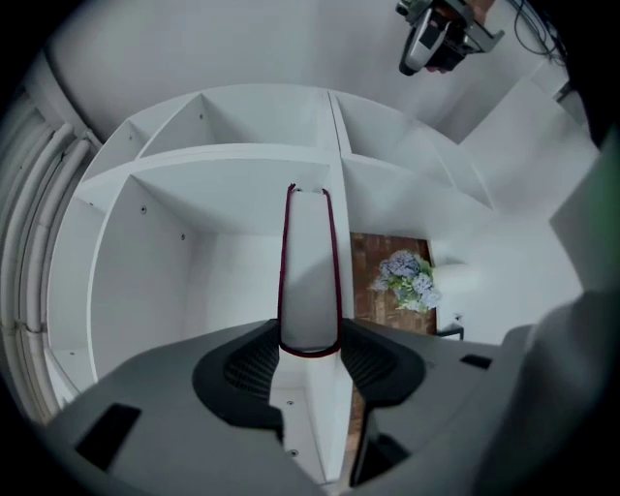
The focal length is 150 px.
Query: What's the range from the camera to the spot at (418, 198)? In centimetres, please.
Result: about 23.1 centimetres
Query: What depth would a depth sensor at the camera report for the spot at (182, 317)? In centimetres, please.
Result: about 27.2 centimetres
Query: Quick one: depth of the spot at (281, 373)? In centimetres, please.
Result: about 28.1 centimetres
